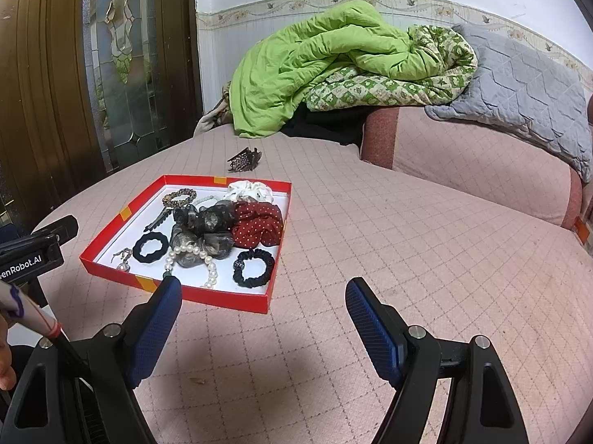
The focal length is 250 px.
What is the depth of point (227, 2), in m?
0.919
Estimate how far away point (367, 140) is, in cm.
66.3
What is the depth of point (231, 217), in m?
0.320
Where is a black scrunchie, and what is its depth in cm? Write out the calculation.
Position in the image: (255, 253)
Edges: (233, 268), (273, 268)
Size in the image = 273 - 233 = 40 px
True size ≈ 4.8 cm
Depth = focal length · true size / size in the image = 250 · 4.8 / 40 = 30.0 cm
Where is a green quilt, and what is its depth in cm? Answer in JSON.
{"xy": [321, 48], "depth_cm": 63.6}
